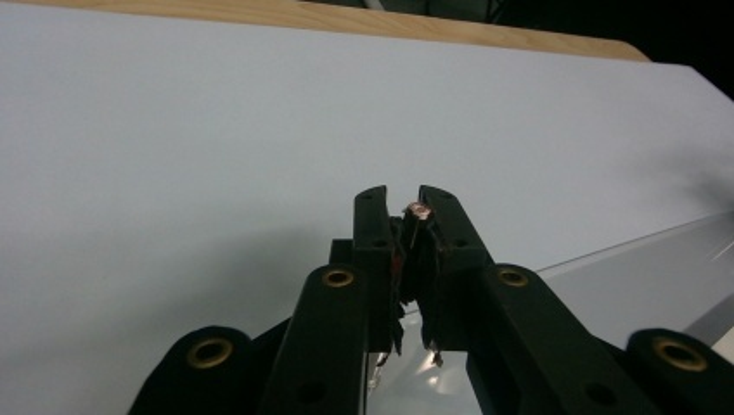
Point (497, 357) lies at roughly 0.066 m from the camera.
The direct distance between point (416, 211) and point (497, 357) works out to 0.041 m.
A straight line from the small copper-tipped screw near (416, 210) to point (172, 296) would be 0.084 m long.
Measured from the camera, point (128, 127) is 0.153 m away.
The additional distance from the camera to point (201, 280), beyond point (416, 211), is 0.031 m.
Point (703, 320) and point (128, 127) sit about 0.296 m from each other.
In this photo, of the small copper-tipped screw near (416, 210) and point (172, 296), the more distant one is point (172, 296).
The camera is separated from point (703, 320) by 0.199 m.
